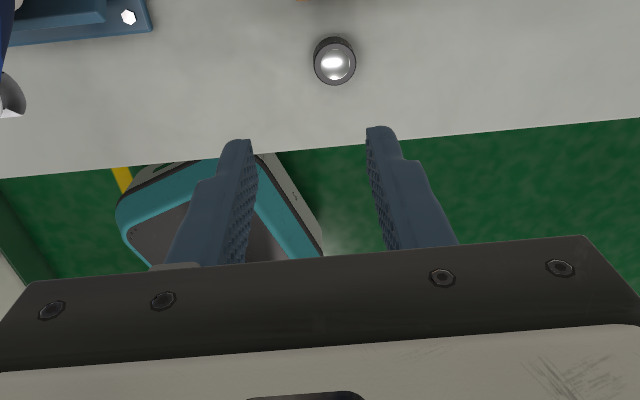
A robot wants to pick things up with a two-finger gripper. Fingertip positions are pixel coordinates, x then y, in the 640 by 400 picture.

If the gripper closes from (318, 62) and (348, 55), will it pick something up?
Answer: No

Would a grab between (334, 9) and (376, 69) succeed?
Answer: No

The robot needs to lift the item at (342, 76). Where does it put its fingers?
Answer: [[299, 67], [368, 50]]

